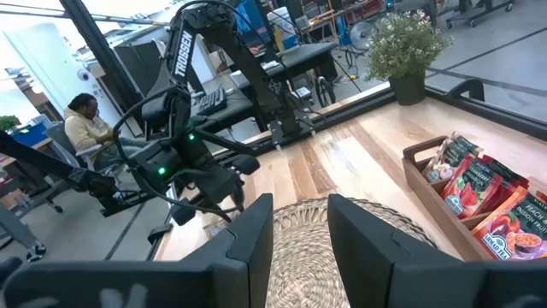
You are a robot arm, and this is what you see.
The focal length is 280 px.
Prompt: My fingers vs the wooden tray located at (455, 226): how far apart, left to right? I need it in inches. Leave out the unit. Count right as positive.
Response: 7.7

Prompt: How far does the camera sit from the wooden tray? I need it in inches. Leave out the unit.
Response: 12.4

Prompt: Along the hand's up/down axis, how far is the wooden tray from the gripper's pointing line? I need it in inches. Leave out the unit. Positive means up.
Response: -5.2

